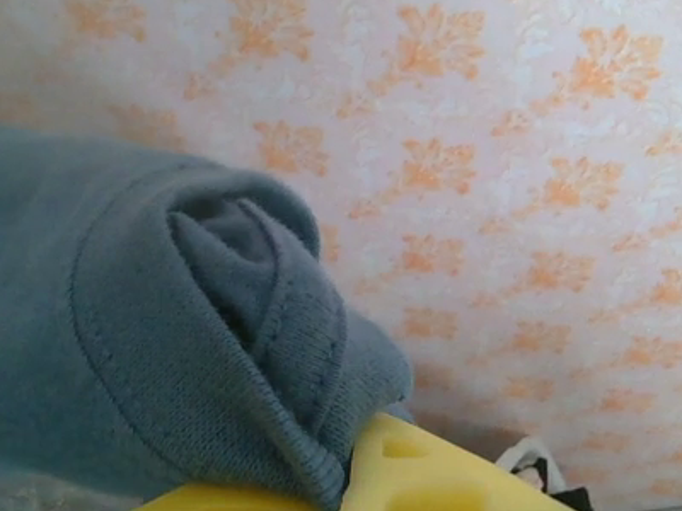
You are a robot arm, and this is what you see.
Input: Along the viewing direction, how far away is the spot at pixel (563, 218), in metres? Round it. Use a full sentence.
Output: The depth of the spot at pixel (563, 218) is 0.46 metres.
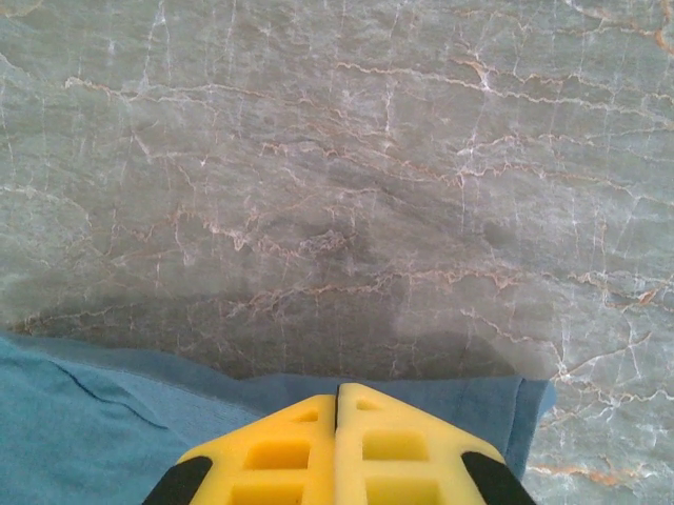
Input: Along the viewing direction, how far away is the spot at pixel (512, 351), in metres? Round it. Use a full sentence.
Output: The depth of the spot at pixel (512, 351) is 0.20 metres.
